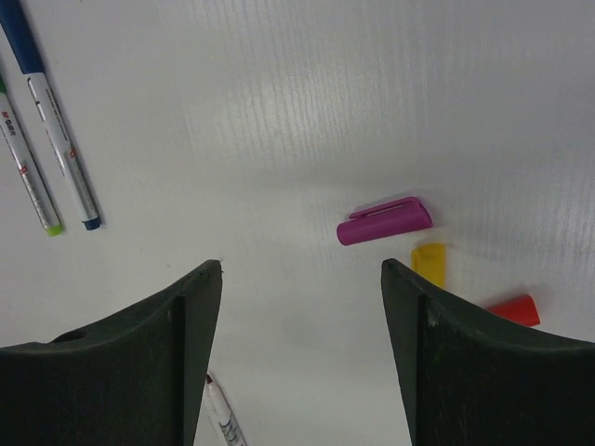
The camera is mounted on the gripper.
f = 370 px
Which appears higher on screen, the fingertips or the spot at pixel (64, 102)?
the spot at pixel (64, 102)
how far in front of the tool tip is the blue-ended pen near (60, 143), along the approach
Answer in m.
0.10 m
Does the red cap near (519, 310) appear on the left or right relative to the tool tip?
right
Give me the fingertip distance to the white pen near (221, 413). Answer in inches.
7 in
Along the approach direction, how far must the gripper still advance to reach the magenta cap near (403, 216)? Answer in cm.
2 cm
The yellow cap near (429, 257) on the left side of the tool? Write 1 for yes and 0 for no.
0
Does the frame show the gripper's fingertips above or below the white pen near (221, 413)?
above
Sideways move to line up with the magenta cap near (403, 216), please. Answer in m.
right by 0.04 m
